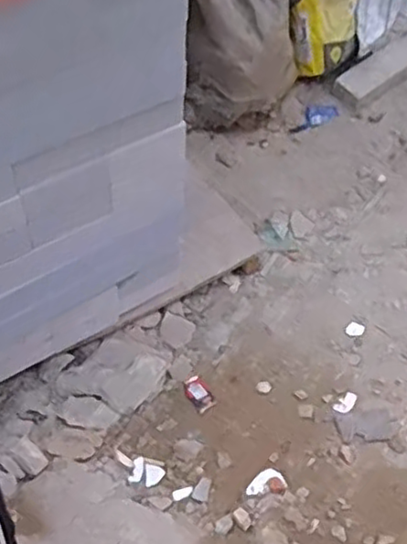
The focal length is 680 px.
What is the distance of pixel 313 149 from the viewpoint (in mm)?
2555

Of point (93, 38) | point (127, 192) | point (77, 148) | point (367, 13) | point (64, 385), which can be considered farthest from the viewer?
point (367, 13)

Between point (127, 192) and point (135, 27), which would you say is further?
point (127, 192)

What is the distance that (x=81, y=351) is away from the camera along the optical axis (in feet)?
6.183

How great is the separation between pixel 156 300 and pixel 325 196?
30.59 inches

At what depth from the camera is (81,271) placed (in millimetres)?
1682

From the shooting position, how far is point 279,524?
1.579 metres

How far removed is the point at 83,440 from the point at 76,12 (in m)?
0.994

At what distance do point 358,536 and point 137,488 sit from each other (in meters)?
0.559

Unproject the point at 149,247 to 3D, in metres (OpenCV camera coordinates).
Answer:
(-0.141, -0.055, 1.802)

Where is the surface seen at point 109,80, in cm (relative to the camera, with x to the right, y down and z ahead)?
(-18.5, -36.5, 141.6)

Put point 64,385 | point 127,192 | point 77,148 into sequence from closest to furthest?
point 77,148 < point 127,192 < point 64,385

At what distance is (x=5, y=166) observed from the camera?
1.384m

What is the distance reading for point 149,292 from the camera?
1.930 metres

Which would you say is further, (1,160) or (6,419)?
(6,419)

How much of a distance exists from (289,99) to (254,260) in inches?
32.69

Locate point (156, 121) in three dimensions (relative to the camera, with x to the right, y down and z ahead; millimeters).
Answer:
(-102, -316, 1555)

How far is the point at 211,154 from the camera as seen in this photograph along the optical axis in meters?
2.465

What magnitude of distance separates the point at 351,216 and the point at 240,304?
564mm

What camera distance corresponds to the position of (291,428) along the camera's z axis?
5.797 feet

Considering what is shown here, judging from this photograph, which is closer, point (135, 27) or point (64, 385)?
point (135, 27)

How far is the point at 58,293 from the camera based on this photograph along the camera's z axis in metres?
1.674

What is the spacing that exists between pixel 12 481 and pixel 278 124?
1.621 m
